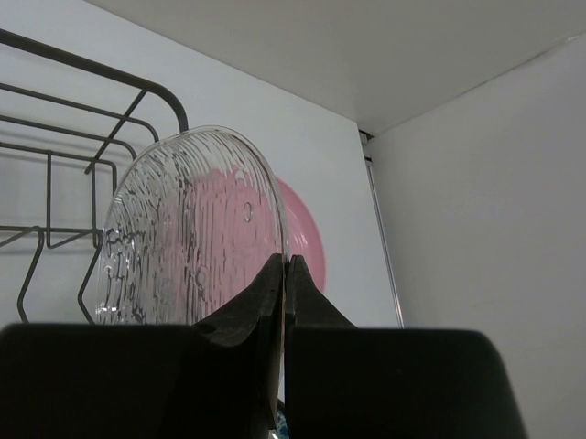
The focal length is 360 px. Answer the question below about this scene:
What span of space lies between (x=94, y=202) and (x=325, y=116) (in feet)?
1.313

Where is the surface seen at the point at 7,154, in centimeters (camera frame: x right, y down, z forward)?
(-22.2, -4.7, 26.8)

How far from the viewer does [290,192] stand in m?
0.455

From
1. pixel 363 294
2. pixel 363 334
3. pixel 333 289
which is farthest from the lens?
pixel 363 294

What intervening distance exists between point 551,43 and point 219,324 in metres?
0.652

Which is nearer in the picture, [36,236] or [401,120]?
[36,236]

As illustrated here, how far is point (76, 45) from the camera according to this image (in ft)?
1.083

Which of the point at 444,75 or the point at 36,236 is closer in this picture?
the point at 36,236

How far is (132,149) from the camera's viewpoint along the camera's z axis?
31.5 cm

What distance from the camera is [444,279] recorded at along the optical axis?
61.1 centimetres

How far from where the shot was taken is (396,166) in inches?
27.51

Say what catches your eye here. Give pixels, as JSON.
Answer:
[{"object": "clear glass plate", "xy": [188, 240]}]

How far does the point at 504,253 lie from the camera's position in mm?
551

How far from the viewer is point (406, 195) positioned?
26.69 inches

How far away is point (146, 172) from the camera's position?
0.208m

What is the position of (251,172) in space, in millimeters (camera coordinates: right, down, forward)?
(-27, -24, 194)

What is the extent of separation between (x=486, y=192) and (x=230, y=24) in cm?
45.6

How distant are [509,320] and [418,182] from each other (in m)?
0.271
